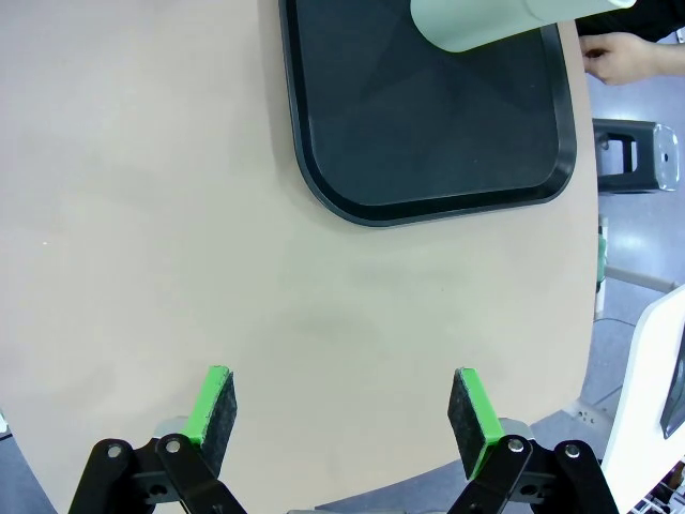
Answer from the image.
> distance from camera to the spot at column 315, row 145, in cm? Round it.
26
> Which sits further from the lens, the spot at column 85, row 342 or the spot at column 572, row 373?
spot at column 572, row 373
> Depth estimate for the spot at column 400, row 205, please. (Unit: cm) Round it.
28
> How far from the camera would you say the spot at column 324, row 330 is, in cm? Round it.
29
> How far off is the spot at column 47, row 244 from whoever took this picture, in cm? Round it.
22
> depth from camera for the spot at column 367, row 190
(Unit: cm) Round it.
27
